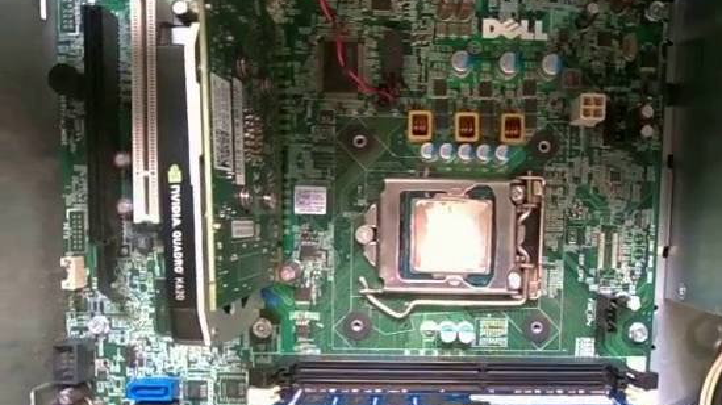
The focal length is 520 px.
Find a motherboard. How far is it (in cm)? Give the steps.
Pixel: (346, 151)
Edge pixels: (65, 225), (656, 225)
Size in the image = 656 − 65 = 591 px
Actual size ≈ 24.3 cm
Distance = focal length × actual size / size in the image = 520 × 24.3 / 591 = 21.4 cm
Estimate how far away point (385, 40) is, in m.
0.20
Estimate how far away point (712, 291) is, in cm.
19.4
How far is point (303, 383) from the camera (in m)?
0.21
